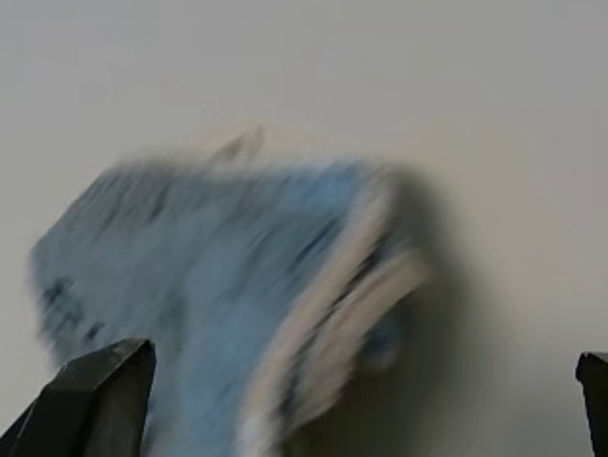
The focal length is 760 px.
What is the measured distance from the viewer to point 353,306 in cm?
18.1

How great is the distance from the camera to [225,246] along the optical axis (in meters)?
0.212

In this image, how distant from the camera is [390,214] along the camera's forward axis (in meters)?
0.193

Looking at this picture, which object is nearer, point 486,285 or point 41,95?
point 486,285

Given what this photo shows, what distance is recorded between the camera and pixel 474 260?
203mm

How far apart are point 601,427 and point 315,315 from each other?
0.082 meters

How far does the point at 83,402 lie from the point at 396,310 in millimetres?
111

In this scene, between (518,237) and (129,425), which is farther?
(518,237)

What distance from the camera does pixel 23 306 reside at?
281 mm

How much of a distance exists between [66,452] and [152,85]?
0.226m

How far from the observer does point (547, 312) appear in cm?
18.7

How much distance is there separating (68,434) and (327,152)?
0.166 metres

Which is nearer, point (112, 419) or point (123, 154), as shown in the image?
point (112, 419)

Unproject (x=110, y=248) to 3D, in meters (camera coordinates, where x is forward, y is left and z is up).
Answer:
(0.237, 0.060, -0.007)

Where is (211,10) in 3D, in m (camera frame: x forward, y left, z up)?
(0.294, 0.034, 0.080)

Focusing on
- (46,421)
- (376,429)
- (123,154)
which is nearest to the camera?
(46,421)

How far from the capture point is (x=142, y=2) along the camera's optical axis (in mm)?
317

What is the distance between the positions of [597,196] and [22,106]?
0.800 ft

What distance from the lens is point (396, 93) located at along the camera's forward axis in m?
0.237

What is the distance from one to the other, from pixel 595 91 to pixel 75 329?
0.166 metres

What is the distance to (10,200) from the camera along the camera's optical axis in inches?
12.20

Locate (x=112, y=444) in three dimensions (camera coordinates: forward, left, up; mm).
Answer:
(98, 25, -29)

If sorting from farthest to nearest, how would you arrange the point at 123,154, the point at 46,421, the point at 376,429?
1. the point at 123,154
2. the point at 376,429
3. the point at 46,421
